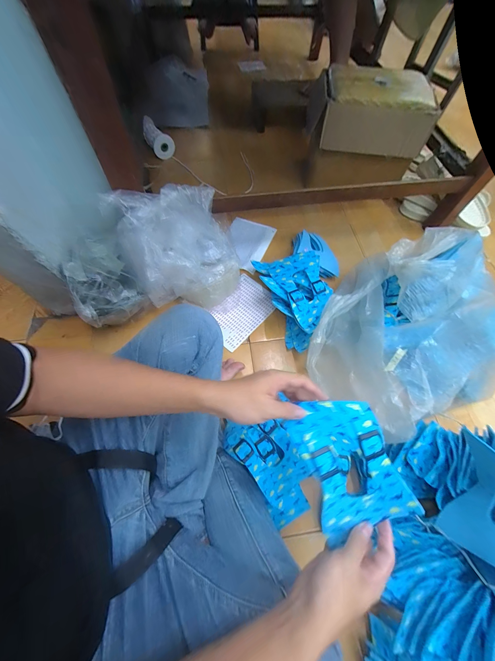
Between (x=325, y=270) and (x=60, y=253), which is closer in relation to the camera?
(x=60, y=253)

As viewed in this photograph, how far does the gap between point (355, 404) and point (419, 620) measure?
34.1 cm

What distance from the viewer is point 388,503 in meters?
0.298

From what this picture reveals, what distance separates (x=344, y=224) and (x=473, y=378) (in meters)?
0.590

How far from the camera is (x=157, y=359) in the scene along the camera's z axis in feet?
1.244

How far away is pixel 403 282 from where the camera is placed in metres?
0.497

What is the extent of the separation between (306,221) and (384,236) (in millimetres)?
263

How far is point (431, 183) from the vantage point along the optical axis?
663mm

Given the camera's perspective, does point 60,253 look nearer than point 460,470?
No

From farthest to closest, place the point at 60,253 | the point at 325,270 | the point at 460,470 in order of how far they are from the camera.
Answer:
1. the point at 325,270
2. the point at 60,253
3. the point at 460,470

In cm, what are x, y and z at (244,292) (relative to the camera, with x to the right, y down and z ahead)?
(-0.9, -11.0, 70.4)

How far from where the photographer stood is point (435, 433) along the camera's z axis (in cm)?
45.7

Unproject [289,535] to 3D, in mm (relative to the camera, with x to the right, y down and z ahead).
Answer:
(80, 389, 465)

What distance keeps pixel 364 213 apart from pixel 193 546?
101.2 centimetres

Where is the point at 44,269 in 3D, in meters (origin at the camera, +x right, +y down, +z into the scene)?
(-0.414, -0.124, 0.501)

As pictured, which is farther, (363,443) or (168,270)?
(168,270)

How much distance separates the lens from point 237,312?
26.80 inches

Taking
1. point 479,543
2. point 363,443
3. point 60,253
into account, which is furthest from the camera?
point 60,253

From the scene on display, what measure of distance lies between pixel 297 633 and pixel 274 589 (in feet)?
0.278

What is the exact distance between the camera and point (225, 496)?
0.410 meters

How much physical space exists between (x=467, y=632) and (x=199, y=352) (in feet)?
1.740

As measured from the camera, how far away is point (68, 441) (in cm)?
37.3

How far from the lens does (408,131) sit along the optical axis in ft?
2.301
